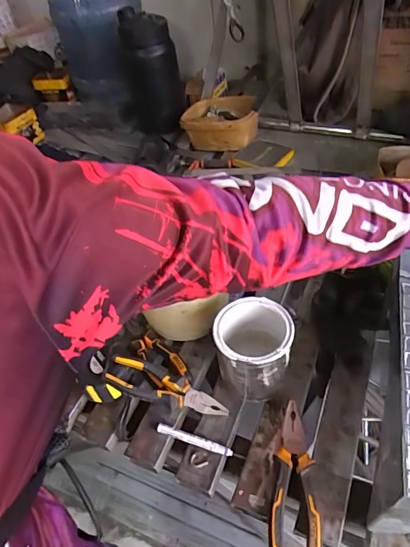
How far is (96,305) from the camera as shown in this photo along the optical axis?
25.7 centimetres

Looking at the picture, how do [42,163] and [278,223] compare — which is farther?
[278,223]

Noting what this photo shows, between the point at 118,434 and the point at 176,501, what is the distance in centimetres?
69.1

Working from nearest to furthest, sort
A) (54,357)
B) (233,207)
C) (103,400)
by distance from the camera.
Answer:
(54,357) → (233,207) → (103,400)

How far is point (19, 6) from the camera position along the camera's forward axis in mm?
1456

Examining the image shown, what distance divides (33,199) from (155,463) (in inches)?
16.38

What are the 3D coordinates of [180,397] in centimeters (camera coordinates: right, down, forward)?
(-3.3, 16.6, 53.2)

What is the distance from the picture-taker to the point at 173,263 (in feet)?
0.910

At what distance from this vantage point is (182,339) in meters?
0.626

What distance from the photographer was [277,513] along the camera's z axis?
44.1cm

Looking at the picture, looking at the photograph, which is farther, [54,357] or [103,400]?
[103,400]

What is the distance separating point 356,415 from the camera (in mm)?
514

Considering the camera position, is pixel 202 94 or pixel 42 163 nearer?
pixel 42 163

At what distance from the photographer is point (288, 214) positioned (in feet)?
1.110

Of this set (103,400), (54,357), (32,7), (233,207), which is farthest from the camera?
(32,7)

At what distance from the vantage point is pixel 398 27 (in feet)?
2.884

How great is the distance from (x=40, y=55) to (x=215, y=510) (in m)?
1.438

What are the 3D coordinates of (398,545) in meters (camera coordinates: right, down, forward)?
(0.208, 0.292, 0.421)

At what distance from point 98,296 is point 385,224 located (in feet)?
0.862

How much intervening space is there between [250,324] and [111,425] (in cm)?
24.6

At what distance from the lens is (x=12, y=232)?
0.657 feet

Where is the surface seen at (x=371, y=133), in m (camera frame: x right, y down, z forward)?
(0.388, -0.327, 0.931)

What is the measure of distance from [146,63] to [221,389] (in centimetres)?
81.0
